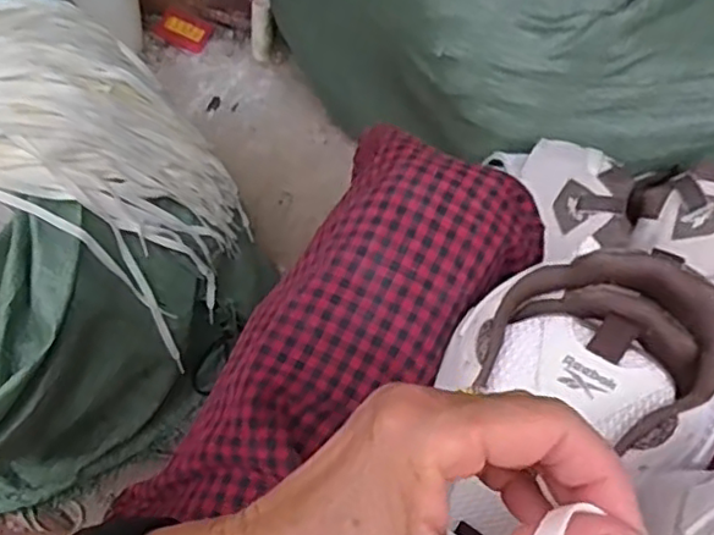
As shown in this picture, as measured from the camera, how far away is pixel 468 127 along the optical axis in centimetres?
78.1

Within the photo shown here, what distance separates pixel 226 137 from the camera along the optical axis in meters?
1.008

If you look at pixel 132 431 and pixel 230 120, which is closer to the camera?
pixel 132 431

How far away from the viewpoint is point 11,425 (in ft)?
1.752

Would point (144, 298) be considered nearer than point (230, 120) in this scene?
Yes

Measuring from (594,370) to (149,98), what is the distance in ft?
1.644

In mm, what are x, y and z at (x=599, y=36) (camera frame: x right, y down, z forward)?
(197, -192, 726)

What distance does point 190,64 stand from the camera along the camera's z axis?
107.5 centimetres

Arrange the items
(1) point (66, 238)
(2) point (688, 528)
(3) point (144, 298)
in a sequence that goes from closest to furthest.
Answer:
(2) point (688, 528)
(1) point (66, 238)
(3) point (144, 298)

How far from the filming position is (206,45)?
1094 millimetres

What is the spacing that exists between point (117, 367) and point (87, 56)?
272 millimetres

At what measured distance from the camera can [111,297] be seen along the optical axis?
0.592 meters

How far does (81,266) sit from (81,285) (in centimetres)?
1.6

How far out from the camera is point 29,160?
54.0 cm

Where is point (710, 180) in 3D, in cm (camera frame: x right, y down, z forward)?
(27.9, -6.3, 68.8)

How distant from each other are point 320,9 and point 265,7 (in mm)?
170

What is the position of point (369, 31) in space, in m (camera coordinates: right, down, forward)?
(0.001, -0.246, 0.835)

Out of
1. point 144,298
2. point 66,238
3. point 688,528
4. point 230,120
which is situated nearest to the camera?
point 688,528

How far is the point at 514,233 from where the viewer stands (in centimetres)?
43.6

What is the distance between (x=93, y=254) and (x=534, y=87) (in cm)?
43.8

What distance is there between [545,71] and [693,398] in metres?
0.454

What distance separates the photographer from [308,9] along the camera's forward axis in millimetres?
916

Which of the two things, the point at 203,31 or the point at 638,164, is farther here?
the point at 203,31
